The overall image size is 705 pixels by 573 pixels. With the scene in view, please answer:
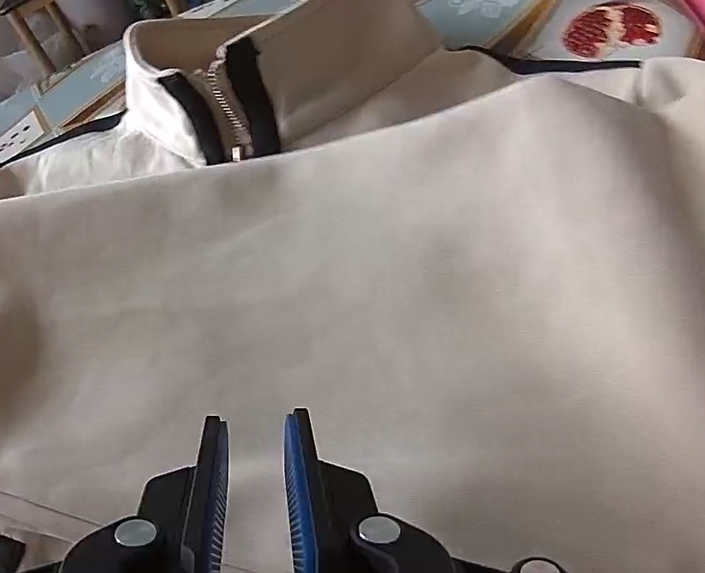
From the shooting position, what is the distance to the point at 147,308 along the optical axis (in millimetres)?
197

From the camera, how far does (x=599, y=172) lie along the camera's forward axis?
16.2 centimetres

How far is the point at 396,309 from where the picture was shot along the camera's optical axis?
17.3 centimetres

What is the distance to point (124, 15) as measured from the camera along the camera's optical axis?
4.896 ft

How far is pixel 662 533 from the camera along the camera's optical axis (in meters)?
0.110

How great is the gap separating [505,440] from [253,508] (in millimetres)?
74

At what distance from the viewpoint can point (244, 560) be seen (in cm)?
13.1

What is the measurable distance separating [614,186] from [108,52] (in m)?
0.418

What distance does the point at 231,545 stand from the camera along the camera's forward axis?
0.134 metres

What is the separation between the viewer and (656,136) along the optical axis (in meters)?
0.170

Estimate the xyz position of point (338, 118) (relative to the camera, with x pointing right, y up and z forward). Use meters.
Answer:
(-0.005, 0.080, 0.245)

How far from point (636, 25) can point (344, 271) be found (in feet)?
0.745

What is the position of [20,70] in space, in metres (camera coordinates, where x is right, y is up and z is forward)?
(-0.891, 0.620, 1.164)

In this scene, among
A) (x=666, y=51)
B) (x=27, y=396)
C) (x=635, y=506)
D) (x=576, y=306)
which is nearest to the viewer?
(x=635, y=506)

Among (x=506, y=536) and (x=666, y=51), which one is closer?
(x=506, y=536)

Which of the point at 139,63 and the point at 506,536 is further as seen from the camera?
the point at 139,63

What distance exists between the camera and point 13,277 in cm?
20.7

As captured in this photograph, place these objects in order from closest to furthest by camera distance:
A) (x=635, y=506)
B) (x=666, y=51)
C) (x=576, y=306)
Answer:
(x=635, y=506)
(x=576, y=306)
(x=666, y=51)

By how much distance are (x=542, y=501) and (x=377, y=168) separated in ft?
0.428

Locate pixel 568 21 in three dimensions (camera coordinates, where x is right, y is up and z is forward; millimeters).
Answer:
(136, 156, 269)

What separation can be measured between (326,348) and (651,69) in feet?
0.643

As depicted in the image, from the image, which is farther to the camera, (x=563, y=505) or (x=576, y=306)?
(x=576, y=306)

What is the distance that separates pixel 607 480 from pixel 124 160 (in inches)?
11.06
